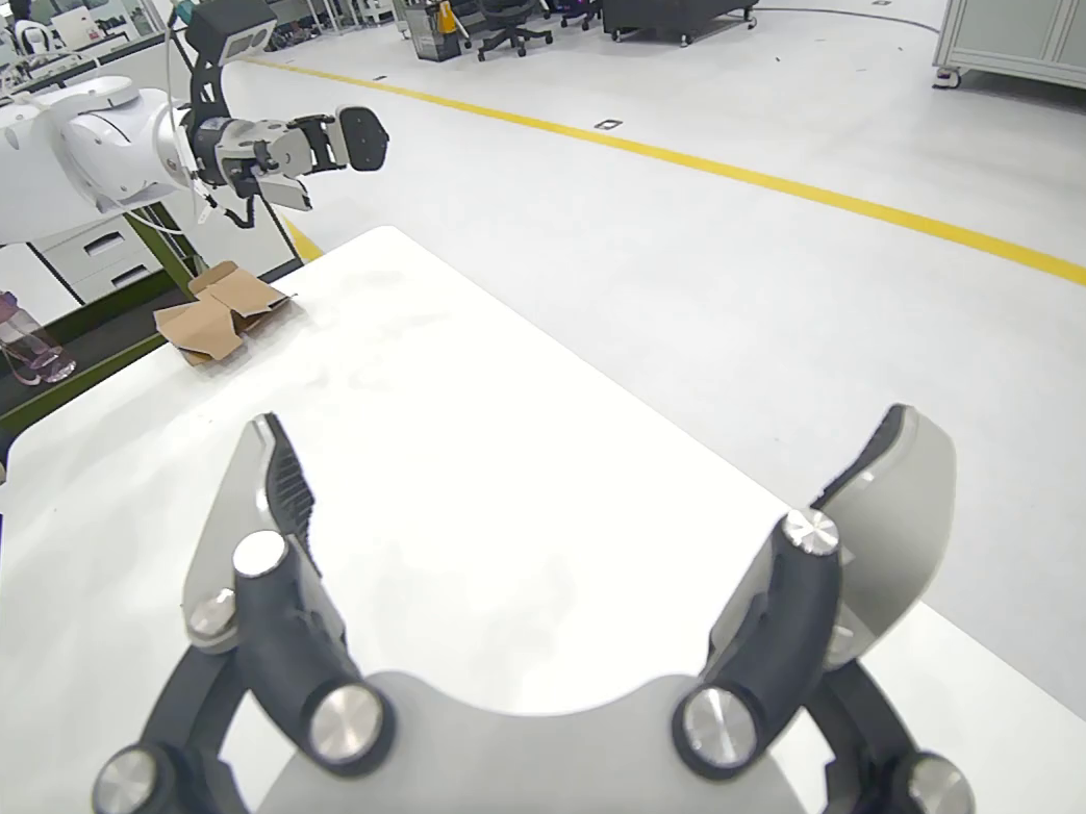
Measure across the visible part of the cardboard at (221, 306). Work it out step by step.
Real size ≈ 13.6 cm
Edge pixels: (177, 348), (254, 276)
Apparent size = sqrt((254 - 177)^2 + (348 - 276)^2) = 105 px
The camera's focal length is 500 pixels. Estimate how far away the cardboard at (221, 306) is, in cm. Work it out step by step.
Depth = focal length * real size / apparent size = 500 * 13.6 / 105 = 64.8 cm
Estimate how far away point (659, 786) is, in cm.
5.4
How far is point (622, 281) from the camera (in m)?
1.521
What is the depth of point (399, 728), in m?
0.059
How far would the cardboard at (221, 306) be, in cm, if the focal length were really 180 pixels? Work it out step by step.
Depth = focal length * real size / apparent size = 180 * 13.6 / 105 = 23.3 cm
